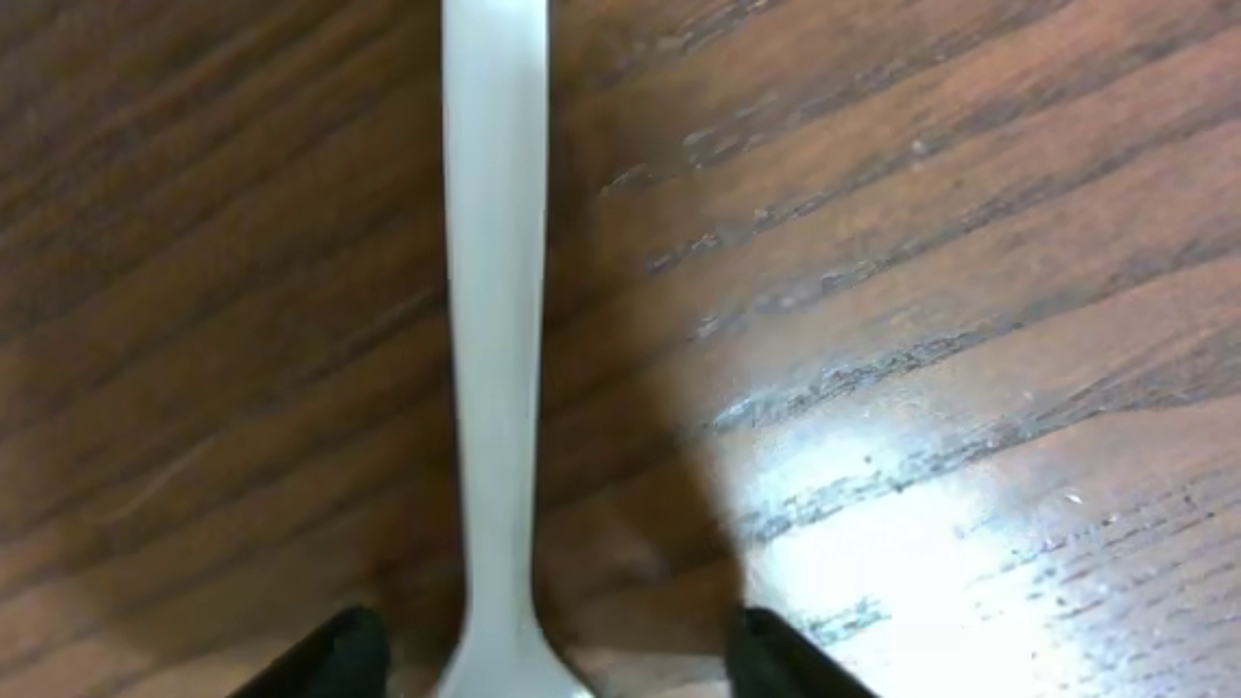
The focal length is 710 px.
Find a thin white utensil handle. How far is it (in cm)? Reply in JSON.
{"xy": [483, 249], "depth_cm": 8.2}
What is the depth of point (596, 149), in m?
0.081
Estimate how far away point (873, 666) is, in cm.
10.0
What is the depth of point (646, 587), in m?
0.097
